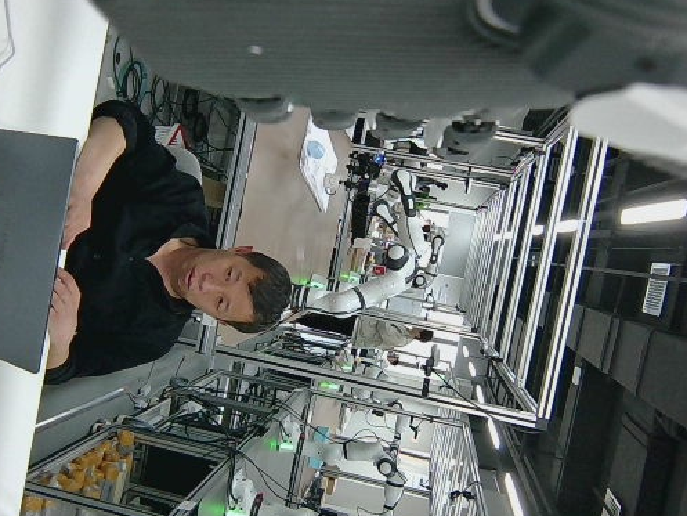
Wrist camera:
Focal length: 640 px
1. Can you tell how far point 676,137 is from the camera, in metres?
0.096 m.
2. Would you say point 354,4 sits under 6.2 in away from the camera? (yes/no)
Yes.
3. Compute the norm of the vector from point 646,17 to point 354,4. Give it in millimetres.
36 mm.
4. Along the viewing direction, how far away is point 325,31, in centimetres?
9.2 cm.
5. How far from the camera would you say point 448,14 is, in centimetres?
8.7 cm.
